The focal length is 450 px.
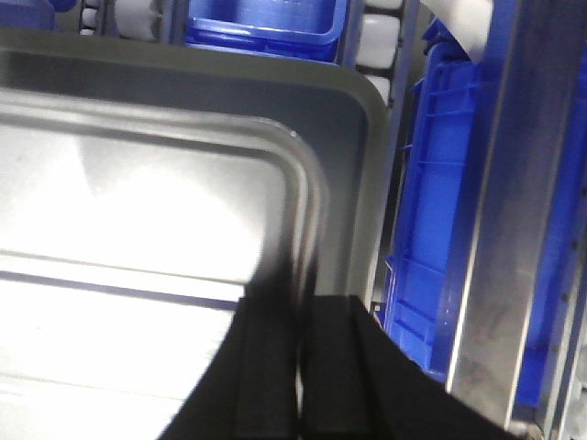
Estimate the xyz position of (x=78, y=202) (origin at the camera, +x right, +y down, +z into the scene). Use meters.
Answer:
(-0.076, -0.001, 0.162)

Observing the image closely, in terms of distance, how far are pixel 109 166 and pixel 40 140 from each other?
24 millimetres

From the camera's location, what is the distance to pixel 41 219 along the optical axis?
16.4cm

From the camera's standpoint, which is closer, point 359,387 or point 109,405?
point 359,387

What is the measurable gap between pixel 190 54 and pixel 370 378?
22.3 cm

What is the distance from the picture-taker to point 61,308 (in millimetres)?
175

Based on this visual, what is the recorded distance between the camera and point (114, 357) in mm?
183

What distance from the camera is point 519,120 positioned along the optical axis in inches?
8.59

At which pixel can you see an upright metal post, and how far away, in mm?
(495,229), 227 mm

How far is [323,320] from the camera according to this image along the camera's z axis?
0.335ft

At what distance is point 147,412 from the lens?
18.8 cm

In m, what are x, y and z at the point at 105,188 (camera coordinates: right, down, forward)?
(-0.066, -0.006, 0.160)

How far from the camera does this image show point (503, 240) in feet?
0.741

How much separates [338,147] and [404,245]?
1.264ft

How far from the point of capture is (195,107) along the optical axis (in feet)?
0.833

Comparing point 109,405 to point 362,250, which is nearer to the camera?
point 109,405

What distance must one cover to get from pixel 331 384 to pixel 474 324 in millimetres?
176

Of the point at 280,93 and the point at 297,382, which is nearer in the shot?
the point at 297,382
